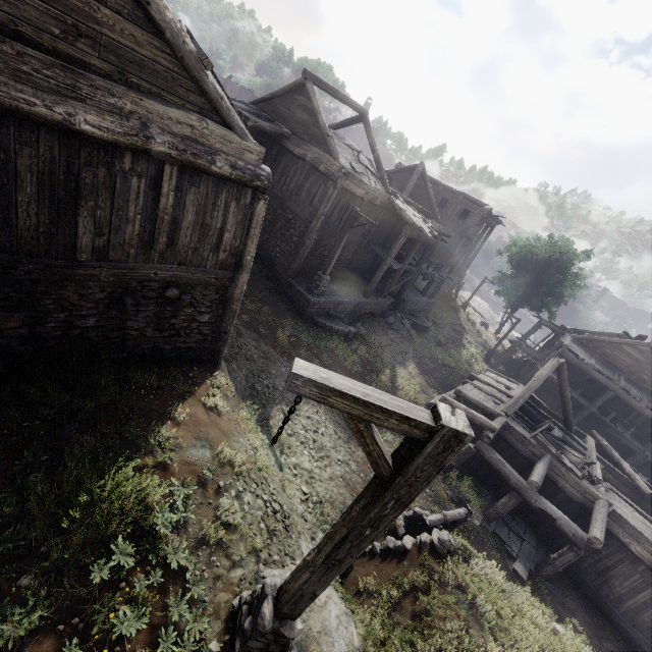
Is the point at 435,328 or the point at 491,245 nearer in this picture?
the point at 435,328

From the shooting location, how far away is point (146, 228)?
20.3ft

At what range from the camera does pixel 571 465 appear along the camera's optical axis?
14.0 meters

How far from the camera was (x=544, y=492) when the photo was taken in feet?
45.9

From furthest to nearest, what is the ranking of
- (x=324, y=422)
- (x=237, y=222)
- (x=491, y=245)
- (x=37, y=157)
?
(x=491, y=245), (x=324, y=422), (x=237, y=222), (x=37, y=157)

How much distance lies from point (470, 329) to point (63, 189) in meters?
36.4

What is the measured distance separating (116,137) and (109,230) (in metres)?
1.59

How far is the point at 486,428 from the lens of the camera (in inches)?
539

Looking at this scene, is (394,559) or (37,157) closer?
(37,157)

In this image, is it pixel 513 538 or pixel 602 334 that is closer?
pixel 513 538

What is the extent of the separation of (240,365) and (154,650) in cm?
787

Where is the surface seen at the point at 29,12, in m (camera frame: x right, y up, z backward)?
(-3.60, 3.80, -3.96)

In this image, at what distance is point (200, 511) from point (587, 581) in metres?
16.1

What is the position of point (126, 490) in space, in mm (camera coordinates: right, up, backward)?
(-3260, -2693, -5336)

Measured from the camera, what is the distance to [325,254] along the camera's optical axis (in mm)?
18828

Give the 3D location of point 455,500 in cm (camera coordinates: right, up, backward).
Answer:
(526, -708, -1321)

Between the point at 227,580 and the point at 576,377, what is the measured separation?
108 ft

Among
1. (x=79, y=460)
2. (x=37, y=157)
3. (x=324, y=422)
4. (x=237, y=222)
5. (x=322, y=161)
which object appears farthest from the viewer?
(x=322, y=161)

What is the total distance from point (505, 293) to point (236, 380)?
3769 cm

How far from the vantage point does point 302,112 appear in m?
17.0

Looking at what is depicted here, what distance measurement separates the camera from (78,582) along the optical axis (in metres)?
4.34

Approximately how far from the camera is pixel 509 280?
38.1 metres

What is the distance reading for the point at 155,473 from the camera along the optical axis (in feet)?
19.4
